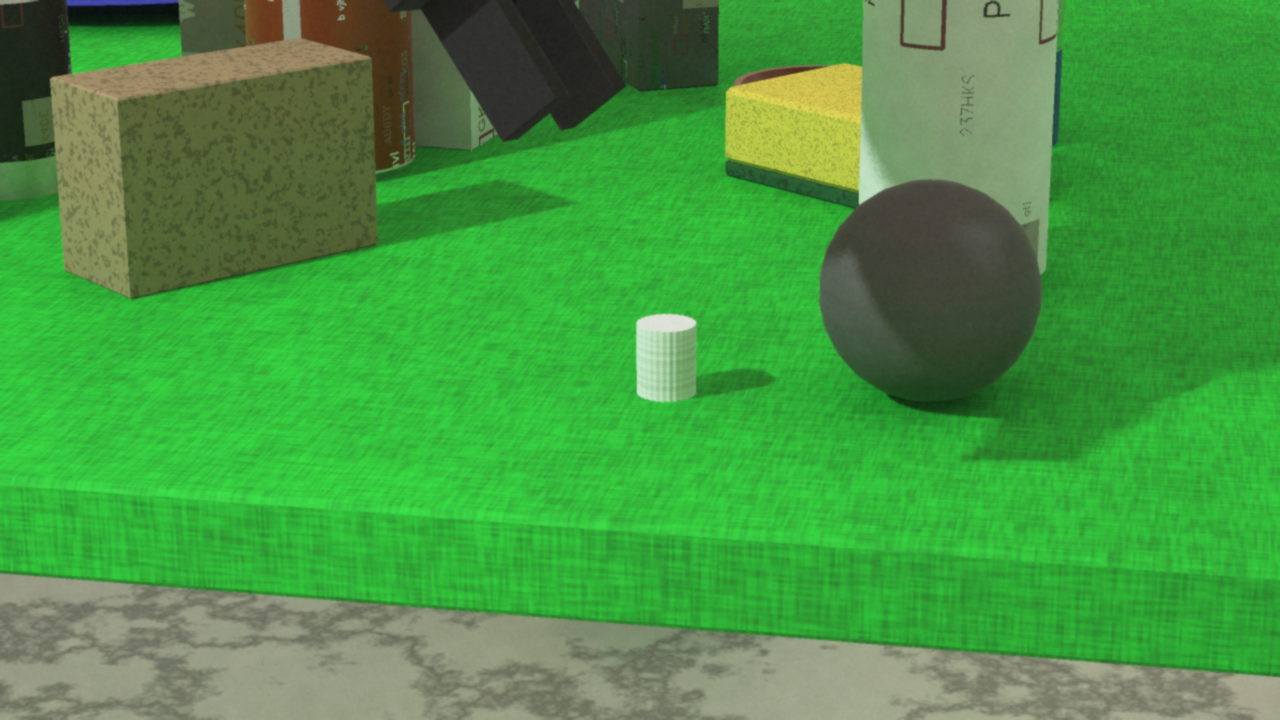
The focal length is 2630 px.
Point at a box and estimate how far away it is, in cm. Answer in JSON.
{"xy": [214, 164], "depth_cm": 90.7}
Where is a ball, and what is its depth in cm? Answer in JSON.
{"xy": [930, 290], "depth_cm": 75.8}
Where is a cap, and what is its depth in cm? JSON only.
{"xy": [666, 357], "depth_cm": 79.3}
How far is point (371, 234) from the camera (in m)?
0.959
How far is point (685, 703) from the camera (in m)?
2.481
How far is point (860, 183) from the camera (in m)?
0.905
